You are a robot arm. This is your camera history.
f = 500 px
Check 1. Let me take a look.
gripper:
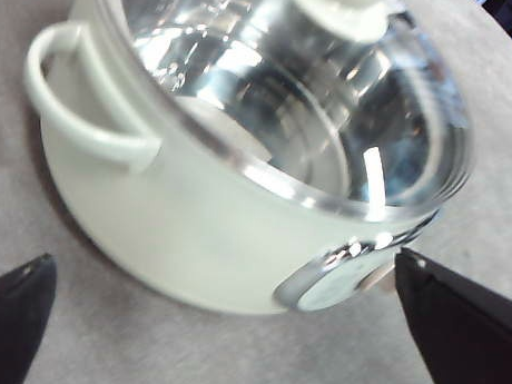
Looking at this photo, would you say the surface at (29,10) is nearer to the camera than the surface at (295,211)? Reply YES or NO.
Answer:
NO
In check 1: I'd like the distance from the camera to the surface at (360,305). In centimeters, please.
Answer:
about 39.0 cm
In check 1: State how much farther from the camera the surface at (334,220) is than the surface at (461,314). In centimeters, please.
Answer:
about 12.3 cm
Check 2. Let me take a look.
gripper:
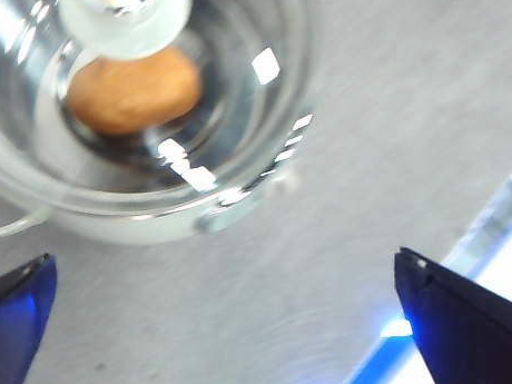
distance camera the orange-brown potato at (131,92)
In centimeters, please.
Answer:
about 34.1 cm
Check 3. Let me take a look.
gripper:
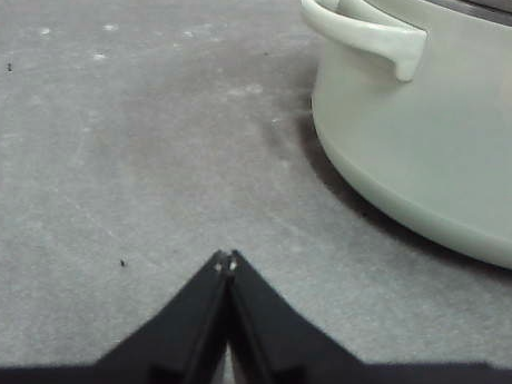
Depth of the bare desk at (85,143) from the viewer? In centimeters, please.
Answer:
about 34.6 cm
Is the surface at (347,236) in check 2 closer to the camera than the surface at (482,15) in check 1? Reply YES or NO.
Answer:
YES
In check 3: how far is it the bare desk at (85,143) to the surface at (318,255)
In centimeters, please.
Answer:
about 17.9 cm
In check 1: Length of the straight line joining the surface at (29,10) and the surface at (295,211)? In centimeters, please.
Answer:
about 29.9 cm
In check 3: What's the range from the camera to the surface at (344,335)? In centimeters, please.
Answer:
about 24.5 cm
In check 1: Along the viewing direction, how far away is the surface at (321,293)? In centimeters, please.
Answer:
about 27.3 cm
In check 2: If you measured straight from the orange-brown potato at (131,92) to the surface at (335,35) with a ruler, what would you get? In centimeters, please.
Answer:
about 22.6 cm
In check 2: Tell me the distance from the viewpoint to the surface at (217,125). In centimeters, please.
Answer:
about 42.0 cm
